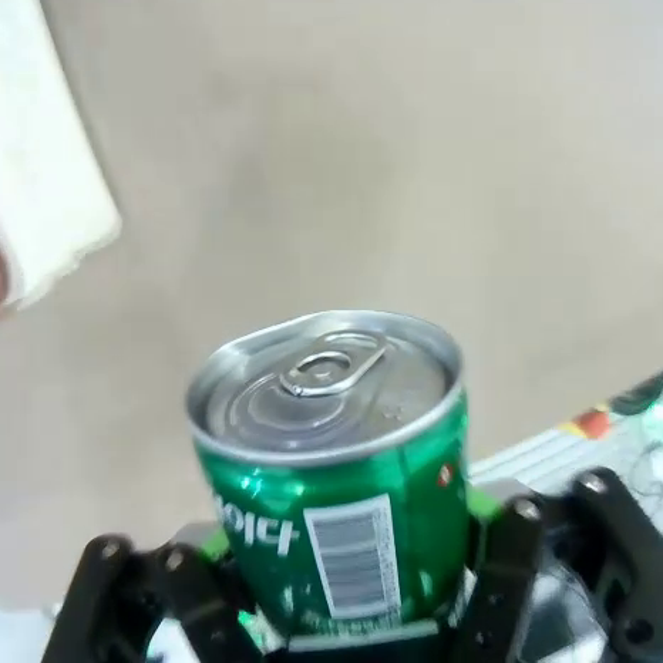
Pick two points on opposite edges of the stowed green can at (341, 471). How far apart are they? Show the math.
Actual size ≈ 5.1 cm
Edges: (206, 475), (464, 469)
Size in pixels = √((464 − 206)² + (475 − 469)²) = 258 px
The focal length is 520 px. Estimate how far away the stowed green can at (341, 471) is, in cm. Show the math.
Depth = focal length × actual size / size in pixels = 520 × 5.1 / 258 = 10.3 cm
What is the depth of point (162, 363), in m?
0.42
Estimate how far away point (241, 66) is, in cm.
34.5
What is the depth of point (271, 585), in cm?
9.7
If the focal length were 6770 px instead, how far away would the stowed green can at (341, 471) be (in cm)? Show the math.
Depth = focal length × actual size / size in pixels = 6770 × 5.1 / 258 = 133.8 cm
